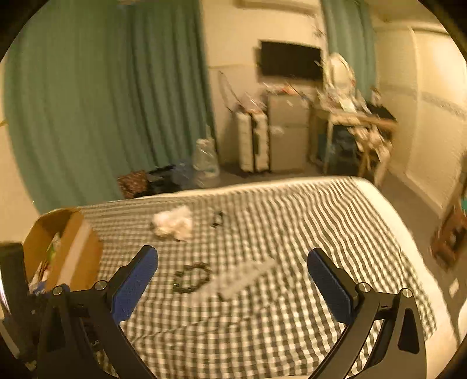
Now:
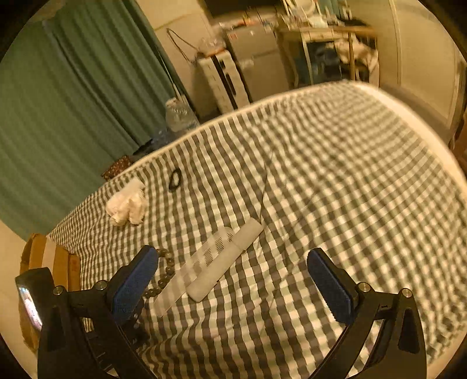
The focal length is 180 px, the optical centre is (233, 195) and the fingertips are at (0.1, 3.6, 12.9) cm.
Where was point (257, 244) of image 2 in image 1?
[268, 273]
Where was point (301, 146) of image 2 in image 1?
[308, 222]
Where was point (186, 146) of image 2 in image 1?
[230, 199]
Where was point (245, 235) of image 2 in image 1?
[265, 266]
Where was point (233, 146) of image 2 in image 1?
[264, 210]
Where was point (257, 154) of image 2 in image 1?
[279, 220]
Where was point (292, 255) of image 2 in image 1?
[290, 283]
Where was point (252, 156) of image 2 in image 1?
[275, 221]
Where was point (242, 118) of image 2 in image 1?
[273, 191]
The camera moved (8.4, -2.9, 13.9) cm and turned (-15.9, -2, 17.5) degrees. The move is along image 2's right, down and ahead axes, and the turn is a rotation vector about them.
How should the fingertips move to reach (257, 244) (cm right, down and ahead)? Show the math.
In image 1: (268, 273)
Lens distortion: too large to triangulate
Depth ≈ 20.9 cm
Right of the camera ≈ 2.8 cm
Down from the camera ≈ 5.9 cm
From the fingertips = (right, down, depth) − fingertips = (2.8, 5.9, 20.9) − (0.1, 3.6, 12.9) = (2.7, 2.3, 8.0) cm
Between the fingers? no
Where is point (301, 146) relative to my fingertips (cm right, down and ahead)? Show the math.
In image 1: (308, 222)
Lens distortion: too large to triangulate
Depth ≈ 26.3 cm
Right of the camera ≈ 10.7 cm
Down from the camera ≈ -7.7 cm
From the fingertips = (right, down, depth) − fingertips = (10.7, -7.7, 26.3) − (0.1, 3.6, 12.9) = (10.6, -11.3, 13.4) cm
Between the fingers? no
